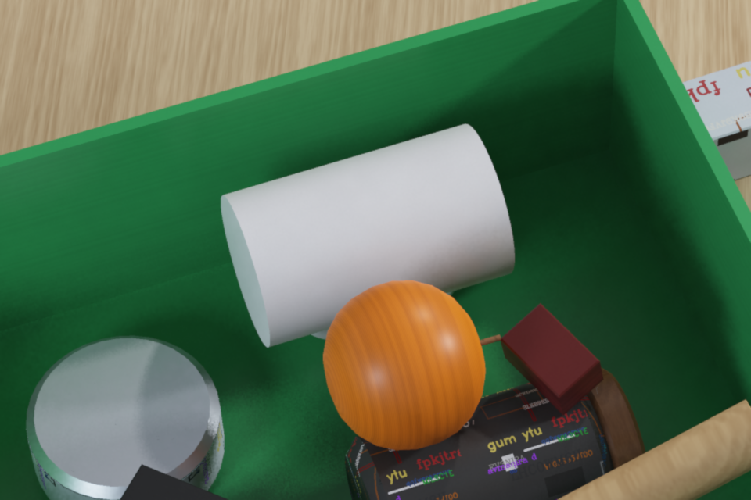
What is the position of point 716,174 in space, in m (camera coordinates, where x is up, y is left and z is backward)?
(0.032, -0.145, -1.261)

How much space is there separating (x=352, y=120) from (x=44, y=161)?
143 millimetres

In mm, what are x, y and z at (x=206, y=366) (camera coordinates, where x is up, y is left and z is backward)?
(-53, 77, -1352)

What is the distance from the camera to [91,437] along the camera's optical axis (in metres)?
1.291

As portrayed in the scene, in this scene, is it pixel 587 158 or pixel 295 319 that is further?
pixel 587 158

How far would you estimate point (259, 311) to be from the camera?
50.72 inches

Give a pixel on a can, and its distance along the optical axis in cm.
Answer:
[123,419], 129.6 cm

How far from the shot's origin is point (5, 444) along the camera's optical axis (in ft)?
4.368

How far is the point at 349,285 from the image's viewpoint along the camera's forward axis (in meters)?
1.273

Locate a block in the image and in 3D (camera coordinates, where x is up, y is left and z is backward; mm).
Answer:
(551, 358), at (-45, -73, -1236)

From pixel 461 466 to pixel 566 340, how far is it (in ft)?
0.225

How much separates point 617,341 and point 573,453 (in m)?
0.120

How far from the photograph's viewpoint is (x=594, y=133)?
140.3 cm

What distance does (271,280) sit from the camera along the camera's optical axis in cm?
126.3

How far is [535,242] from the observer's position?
1.387 m

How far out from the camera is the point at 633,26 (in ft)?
4.317

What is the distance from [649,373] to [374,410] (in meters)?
0.185

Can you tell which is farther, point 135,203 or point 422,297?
point 135,203
